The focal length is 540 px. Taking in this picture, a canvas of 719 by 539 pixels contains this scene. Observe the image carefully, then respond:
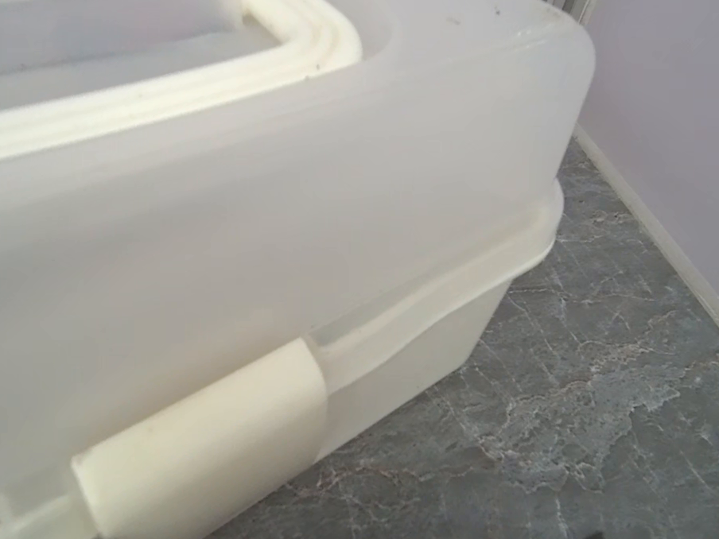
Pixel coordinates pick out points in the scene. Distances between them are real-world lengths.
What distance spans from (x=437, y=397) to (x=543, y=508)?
52 mm

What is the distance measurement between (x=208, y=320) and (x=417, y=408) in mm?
127

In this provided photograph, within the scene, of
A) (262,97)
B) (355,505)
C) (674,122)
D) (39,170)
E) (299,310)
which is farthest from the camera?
(674,122)

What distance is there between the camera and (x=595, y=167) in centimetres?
35.5

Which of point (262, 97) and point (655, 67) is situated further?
point (655, 67)

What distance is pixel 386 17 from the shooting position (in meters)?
0.128

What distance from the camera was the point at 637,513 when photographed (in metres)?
0.196

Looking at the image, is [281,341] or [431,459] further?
[431,459]

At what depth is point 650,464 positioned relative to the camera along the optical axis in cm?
21.1

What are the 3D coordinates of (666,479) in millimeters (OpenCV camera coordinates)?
(116, 75, 207)

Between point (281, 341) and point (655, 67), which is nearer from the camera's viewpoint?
point (281, 341)

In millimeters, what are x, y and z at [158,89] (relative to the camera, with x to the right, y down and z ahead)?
(-36, -30, 95)

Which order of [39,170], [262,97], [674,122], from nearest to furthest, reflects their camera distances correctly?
[39,170], [262,97], [674,122]

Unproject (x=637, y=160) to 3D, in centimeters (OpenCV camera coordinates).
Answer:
(18.6, -6.8, 36.9)

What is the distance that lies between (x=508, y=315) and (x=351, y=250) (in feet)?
0.506

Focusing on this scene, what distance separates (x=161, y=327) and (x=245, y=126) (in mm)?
38

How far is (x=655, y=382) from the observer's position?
24.0 cm

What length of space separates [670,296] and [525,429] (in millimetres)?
124

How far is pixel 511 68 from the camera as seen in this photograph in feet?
0.419

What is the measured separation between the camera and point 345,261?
0.121 metres

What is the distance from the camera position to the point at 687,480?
20.9 centimetres

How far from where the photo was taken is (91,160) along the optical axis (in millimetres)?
82

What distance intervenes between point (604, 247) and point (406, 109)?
22.6cm
